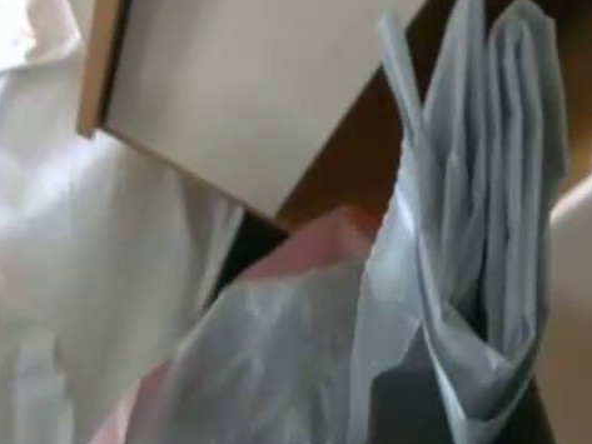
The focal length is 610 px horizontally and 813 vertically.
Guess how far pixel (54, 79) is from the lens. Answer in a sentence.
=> It's about 60.7 cm away.
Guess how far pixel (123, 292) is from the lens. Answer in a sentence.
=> It's about 54.9 cm away.
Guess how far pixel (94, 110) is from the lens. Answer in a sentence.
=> It's about 47.3 cm away.
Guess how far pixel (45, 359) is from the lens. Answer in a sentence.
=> It's about 45.4 cm away.
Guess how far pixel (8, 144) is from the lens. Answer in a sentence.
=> It's about 57.9 cm away.
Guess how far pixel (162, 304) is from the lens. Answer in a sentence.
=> It's about 55.7 cm away.
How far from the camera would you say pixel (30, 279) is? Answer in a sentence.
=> The camera is 52.9 cm from pixel (30, 279).
